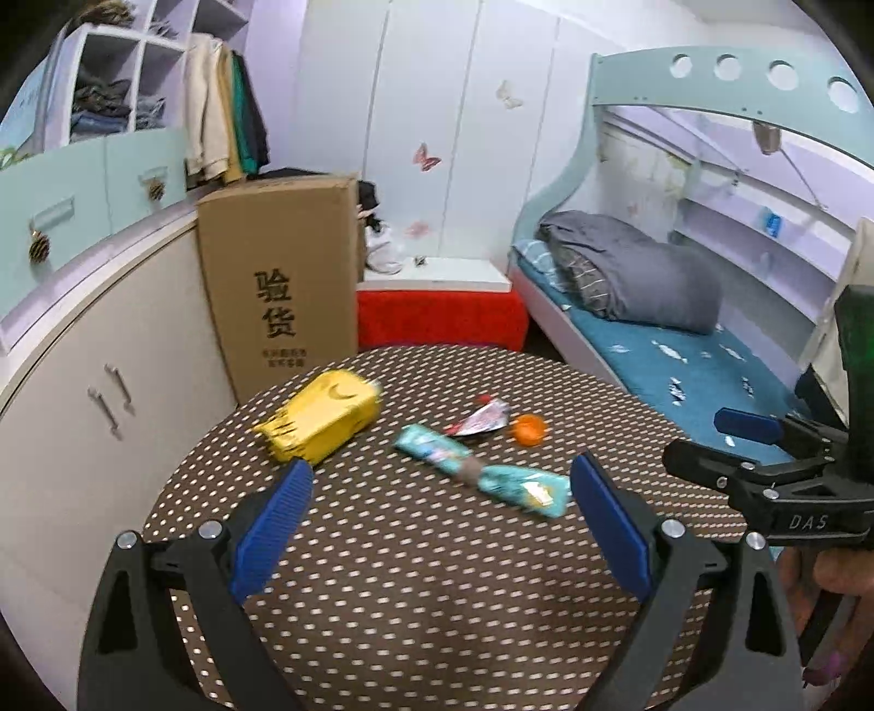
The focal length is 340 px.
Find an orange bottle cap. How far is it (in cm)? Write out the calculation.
Pixel: (528, 430)
Edge pixels: (528, 413), (528, 447)
Apparent size = 447 − 413 = 34 px
Actual size ≈ 3.2 cm
Depth = focal length × actual size / apparent size = 340 × 3.2 / 34 = 32.0 cm
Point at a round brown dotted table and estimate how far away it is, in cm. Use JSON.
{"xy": [414, 573], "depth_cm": 19.2}
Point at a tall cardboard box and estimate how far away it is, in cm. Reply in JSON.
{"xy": [278, 279], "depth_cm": 83.5}
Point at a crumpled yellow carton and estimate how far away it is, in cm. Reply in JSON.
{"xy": [320, 418], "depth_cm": 23.3}
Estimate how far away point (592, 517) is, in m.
0.09
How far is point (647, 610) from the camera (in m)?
0.04
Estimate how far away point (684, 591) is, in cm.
4.2
